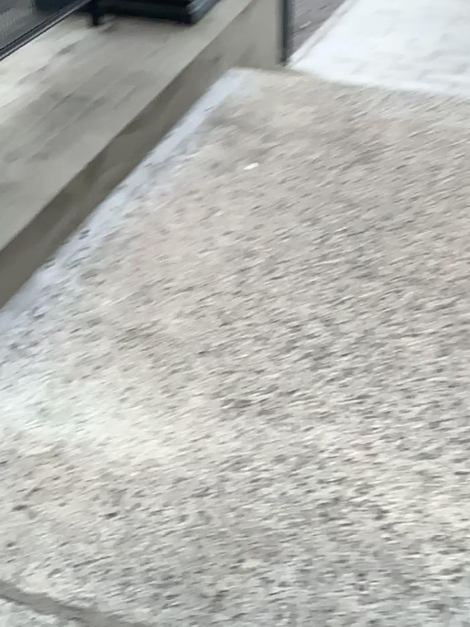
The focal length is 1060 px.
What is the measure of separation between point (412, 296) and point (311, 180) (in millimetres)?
657

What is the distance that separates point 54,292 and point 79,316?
0.42 feet

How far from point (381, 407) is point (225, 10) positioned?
2.12 metres

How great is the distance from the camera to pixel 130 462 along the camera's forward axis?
2.08 meters

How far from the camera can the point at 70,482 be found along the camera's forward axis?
2.03m

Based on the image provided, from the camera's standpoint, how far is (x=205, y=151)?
325cm

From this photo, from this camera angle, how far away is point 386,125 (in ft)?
11.2

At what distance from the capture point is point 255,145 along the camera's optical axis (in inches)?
129

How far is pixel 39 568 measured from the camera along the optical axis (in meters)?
1.85

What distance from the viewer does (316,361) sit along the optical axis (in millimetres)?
2345

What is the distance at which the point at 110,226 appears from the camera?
2.84 metres

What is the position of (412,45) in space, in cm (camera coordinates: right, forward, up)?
(69, 411, 105)

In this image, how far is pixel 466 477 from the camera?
203cm

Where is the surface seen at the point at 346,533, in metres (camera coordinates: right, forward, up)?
(0.20, 1.92, -0.39)

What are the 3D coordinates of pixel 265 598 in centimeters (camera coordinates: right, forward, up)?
(5, 179, -47)
